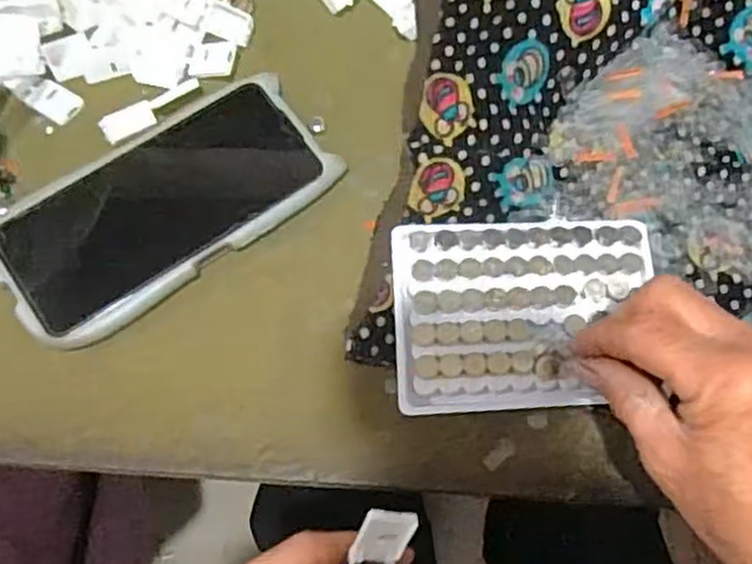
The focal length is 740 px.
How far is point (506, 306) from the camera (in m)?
0.358
